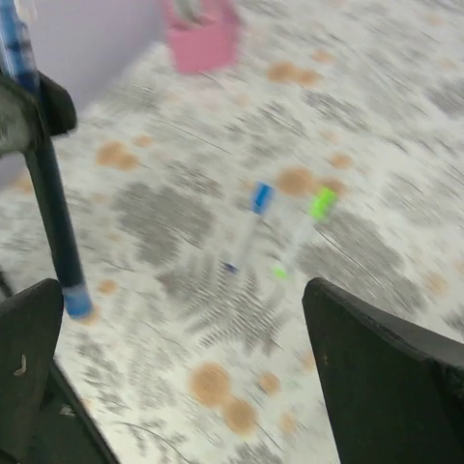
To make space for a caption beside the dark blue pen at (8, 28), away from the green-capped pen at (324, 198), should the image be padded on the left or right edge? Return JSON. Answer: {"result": "left"}
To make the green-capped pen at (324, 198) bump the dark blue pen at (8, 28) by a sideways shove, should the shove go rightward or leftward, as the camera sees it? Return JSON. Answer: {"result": "leftward"}
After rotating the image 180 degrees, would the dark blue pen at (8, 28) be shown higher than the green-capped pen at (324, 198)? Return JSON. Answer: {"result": "no"}
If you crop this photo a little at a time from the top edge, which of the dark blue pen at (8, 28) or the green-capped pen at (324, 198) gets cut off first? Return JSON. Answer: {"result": "the dark blue pen"}
